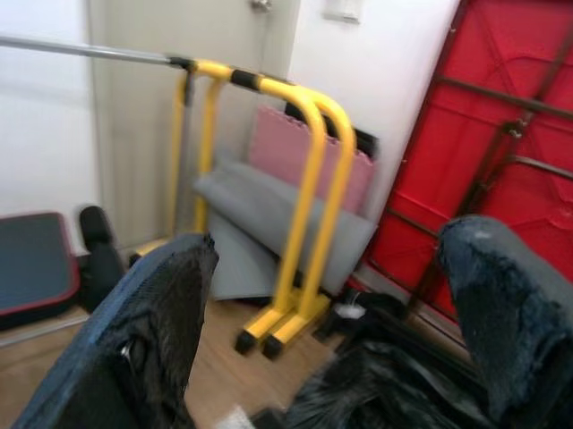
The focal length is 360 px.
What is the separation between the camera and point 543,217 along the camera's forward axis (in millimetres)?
882

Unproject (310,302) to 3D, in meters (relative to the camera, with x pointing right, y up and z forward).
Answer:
(0.076, -0.297, 1.161)

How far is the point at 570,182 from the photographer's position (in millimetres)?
834

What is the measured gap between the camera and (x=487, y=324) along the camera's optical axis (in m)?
0.08

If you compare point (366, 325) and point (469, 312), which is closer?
point (469, 312)

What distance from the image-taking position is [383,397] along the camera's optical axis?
82.8cm

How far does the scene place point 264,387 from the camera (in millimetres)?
1002

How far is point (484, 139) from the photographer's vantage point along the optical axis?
36.62 inches

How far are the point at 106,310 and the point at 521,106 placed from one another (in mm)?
1030

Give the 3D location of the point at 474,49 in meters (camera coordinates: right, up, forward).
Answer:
(0.471, 0.403, 0.906)

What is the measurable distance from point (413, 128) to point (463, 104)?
14.4cm

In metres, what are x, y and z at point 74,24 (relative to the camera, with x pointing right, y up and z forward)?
(-0.536, 0.470, 0.915)

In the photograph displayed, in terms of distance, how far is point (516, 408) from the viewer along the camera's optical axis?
0.07 metres

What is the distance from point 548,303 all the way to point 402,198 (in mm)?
1105

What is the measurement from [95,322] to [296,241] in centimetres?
100.0

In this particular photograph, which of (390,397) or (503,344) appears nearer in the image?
(503,344)

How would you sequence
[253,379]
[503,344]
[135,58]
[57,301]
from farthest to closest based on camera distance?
[253,379]
[135,58]
[57,301]
[503,344]

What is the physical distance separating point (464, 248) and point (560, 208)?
0.98 m

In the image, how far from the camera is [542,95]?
837 mm

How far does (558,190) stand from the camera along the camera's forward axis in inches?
33.52

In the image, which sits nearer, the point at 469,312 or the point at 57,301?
the point at 469,312

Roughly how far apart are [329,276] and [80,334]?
1093 mm

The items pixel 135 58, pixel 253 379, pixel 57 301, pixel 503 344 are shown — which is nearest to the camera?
pixel 503 344
